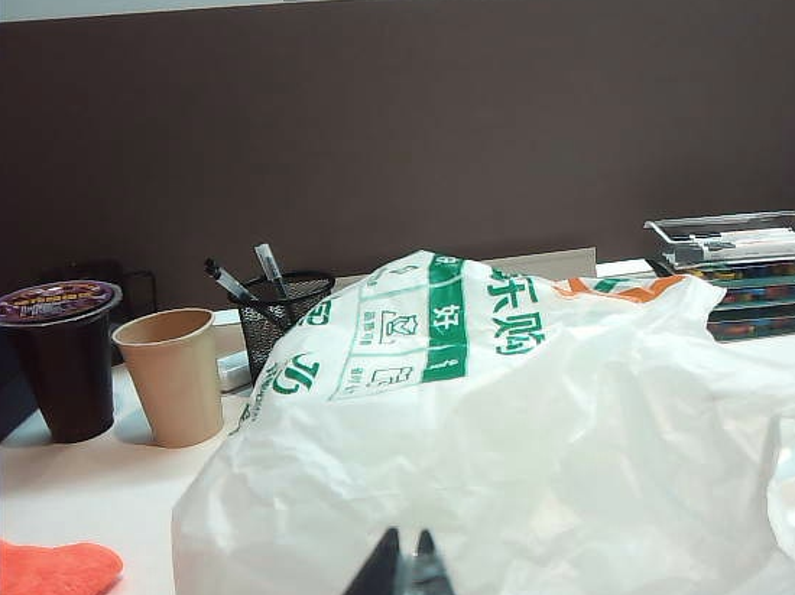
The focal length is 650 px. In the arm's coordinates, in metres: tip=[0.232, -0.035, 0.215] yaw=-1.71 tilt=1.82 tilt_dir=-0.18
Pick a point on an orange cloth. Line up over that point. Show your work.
Orange cloth: at (48, 585)
Where the gripper would land: below the picture
Gap right in the picture ≈ -0.236 m
Gap up in the picture ≈ 0.216 m
Picture right, in the arm's axes = (cos(yaw), sin(yaw)) = (cos(-1.71), sin(-1.71)) = (-0.139, -0.990)
Picture up, in the arm's axes = (-sin(yaw), cos(yaw)) = (0.990, -0.139)
Move = gap right · picture right + gap up · picture up = -0.236 · (-0.139, -0.990) + 0.216 · (0.990, -0.139) = (0.247, 0.204) m
Target = tip + move = (0.232, -0.035) + (0.247, 0.204) = (0.479, 0.169) m
Length of the move = √(0.247² + 0.204²) = 0.320 m
Lined up before the move (within 0.02 m)? 0.320 ≥ 0.02, so no
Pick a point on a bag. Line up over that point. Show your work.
Bag: at (581, 448)
Where the gripper would land: below the picture
Gap right in the picture ≈ 0.047 m
Gap up in the picture ≈ 0.175 m
Picture right, in the arm's axes = (cos(yaw), sin(yaw)) = (cos(-1.71), sin(-1.71)) = (-0.139, -0.990)
Picture up, in the arm's axes = (-sin(yaw), cos(yaw)) = (0.990, -0.139)
Move = gap right · picture right + gap up · picture up = 0.047 · (-0.139, -0.990) + 0.175 · (0.990, -0.139) = (0.167, -0.071) m
Target = tip + move = (0.232, -0.035) + (0.167, -0.071) = (0.399, -0.106) m
Length of the move = √(0.167² + (-0.071)²) = 0.181 m
Lined up before the move (within 0.02 m)? 0.181 ≥ 0.02, so no
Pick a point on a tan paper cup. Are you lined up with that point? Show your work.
Tan paper cup: at (166, 347)
Where the gripper would land: below the picture
Gap right in the picture ≈ -0.224 m
Gap up in the picture ≈ 0.374 m
Picture right, in the arm's axes = (cos(yaw), sin(yaw)) = (cos(-1.71), sin(-1.71)) = (-0.139, -0.990)
Picture up, in the arm's axes = (-sin(yaw), cos(yaw)) = (0.990, -0.139)
Move = gap right · picture right + gap up · picture up = -0.224 · (-0.139, -0.990) + 0.374 · (0.990, -0.139) = (0.401, 0.170) m
Target = tip + move = (0.232, -0.035) + (0.401, 0.170) = (0.633, 0.135) m
Length of the move = √(0.401² + 0.170²) = 0.436 m
Lined up (within 0.02 m)? 0.436 ≥ 0.02, so no
